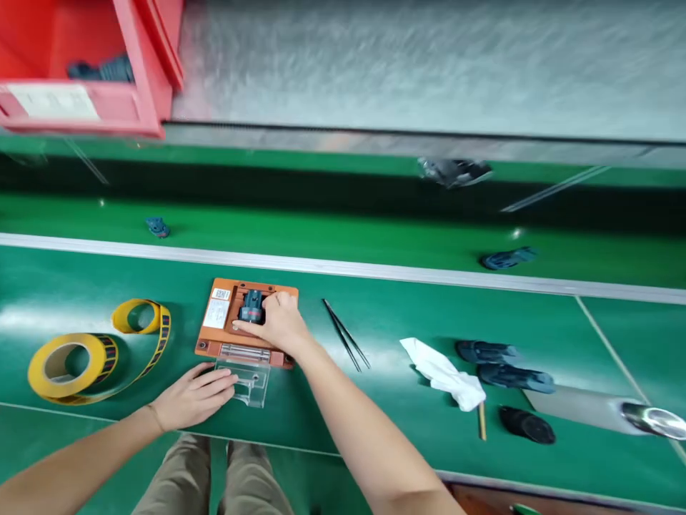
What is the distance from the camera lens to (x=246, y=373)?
1.222ft

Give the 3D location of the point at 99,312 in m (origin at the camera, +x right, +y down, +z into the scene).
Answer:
(-0.485, 0.165, 0.322)

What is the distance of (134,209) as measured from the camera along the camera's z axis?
32.58 inches

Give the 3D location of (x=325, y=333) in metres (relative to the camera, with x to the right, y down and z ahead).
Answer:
(-0.034, 0.207, 0.511)

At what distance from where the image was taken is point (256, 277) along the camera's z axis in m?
0.480

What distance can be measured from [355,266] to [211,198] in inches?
34.63

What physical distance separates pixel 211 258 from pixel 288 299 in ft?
0.697

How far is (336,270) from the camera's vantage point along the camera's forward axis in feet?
1.791

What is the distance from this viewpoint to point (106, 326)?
320mm

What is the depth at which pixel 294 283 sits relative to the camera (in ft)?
1.681

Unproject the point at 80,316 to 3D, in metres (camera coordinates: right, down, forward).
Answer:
(-0.521, 0.176, 0.301)

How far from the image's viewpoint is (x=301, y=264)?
1.746ft

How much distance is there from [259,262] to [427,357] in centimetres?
39.7

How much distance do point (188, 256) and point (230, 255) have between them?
0.098 m

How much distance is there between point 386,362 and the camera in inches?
21.12

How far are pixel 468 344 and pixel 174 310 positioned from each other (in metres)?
0.574

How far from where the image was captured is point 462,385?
54.6 cm

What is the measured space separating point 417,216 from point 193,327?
1.293m
